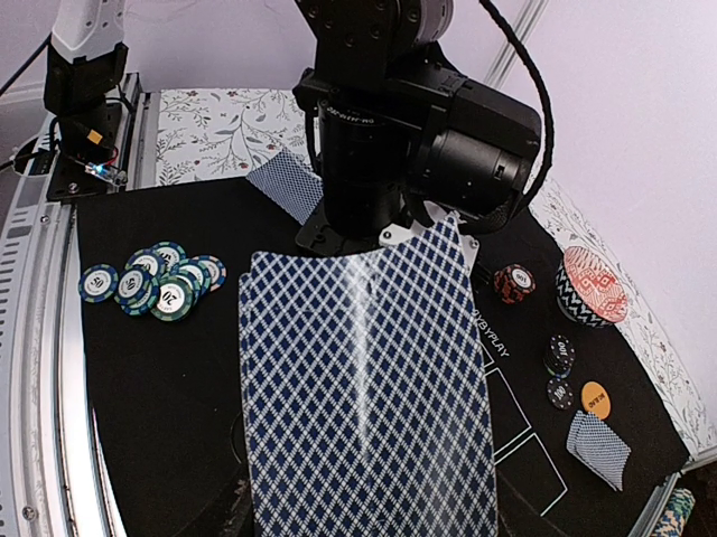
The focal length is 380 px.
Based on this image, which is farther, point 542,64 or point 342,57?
point 542,64

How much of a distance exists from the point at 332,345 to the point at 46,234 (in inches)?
14.43

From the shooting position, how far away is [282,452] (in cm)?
7.1

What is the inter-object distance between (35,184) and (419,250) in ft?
1.470

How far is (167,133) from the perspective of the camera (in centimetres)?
43.0

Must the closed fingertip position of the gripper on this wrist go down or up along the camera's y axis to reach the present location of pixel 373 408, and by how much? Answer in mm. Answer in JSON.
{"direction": "up", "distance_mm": 22}

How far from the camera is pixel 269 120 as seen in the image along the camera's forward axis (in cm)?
51.0

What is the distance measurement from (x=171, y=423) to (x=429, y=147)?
24.8 cm

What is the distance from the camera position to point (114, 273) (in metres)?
0.285

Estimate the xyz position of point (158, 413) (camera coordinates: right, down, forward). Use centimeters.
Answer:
(-14.6, 10.7, 23.6)

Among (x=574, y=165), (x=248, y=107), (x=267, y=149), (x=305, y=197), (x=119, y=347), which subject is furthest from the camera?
(x=574, y=165)

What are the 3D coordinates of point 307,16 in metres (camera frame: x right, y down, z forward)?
(-0.026, -0.121, 0.156)

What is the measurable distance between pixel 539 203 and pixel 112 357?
638mm

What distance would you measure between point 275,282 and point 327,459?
43mm

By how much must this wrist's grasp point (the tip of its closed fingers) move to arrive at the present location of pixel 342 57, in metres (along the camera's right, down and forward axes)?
(-0.010, -0.152, 0.071)

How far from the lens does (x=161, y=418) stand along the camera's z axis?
0.234 meters

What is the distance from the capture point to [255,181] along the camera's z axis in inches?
15.35

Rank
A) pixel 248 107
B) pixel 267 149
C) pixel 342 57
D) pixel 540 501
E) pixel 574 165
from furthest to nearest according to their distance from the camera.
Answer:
pixel 574 165
pixel 248 107
pixel 267 149
pixel 540 501
pixel 342 57

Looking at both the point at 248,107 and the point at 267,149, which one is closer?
the point at 267,149

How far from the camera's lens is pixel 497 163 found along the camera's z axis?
0.179 m

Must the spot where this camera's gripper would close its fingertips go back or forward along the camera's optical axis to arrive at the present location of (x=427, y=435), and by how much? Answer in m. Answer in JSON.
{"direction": "back", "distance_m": 0.020}

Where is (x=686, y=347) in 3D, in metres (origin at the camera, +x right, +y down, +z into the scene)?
(0.543, 0.136, 0.465)

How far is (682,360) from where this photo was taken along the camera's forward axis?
1.541 feet

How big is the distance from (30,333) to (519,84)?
0.910 m

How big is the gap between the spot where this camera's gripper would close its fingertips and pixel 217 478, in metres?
0.189

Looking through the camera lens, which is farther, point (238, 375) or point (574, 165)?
point (574, 165)

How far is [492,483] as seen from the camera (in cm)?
6.6
